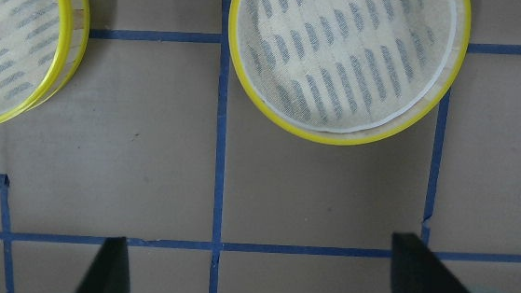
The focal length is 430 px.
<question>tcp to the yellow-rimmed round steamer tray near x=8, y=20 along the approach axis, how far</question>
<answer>I'd say 28.5 centimetres.</answer>
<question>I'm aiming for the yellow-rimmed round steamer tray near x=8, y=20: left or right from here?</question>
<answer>Easy: left.</answer>
